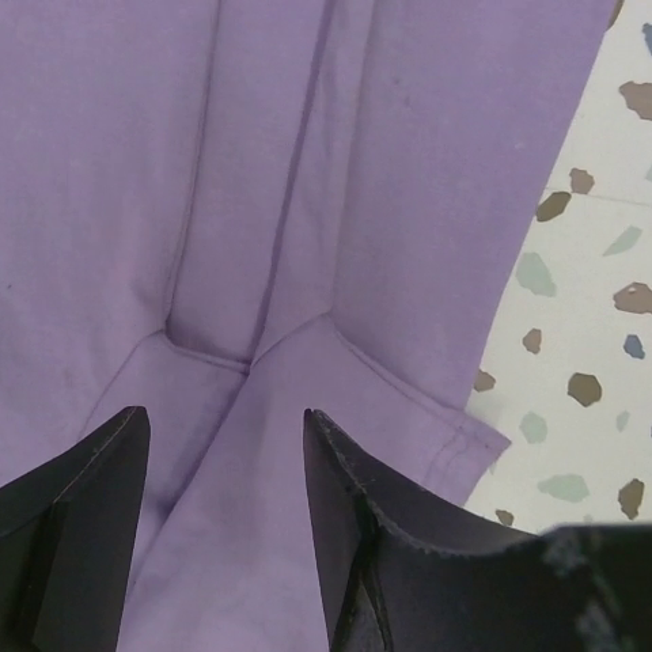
<question>In this image, is the lilac cloth @ (231, 216) less than 20 cm from the tips of the fingers?</question>
<answer>yes</answer>
